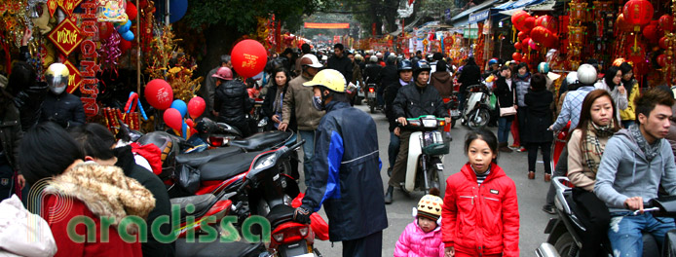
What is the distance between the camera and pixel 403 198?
7469 mm

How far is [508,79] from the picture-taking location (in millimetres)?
10688

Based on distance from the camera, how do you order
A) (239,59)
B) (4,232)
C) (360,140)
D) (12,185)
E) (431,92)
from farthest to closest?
1. (239,59)
2. (431,92)
3. (12,185)
4. (360,140)
5. (4,232)

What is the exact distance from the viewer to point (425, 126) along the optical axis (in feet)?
22.3

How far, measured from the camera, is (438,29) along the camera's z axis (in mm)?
31109

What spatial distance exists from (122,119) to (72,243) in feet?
20.0

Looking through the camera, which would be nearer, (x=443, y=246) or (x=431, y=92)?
(x=443, y=246)

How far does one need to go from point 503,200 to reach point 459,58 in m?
21.7

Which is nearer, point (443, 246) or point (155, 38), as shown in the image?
point (443, 246)

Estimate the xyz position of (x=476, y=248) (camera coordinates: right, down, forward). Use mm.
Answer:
(853, 739, 3707)

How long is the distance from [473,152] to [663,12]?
887cm

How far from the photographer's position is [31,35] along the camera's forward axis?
6262mm

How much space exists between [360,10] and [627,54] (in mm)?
48493

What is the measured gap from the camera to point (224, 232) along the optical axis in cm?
424

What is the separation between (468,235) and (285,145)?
9.37 ft

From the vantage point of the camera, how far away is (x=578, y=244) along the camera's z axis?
13.1ft

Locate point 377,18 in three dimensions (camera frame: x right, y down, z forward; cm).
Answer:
(384, -1076, 5875)

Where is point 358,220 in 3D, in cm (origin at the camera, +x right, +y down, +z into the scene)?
(14, 61, 400)

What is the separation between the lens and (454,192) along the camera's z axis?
3822mm

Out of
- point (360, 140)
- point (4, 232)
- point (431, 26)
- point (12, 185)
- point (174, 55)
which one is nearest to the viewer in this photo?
point (4, 232)

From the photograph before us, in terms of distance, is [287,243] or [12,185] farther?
[12,185]

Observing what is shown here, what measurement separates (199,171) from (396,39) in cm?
3922

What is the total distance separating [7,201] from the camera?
2.13 m
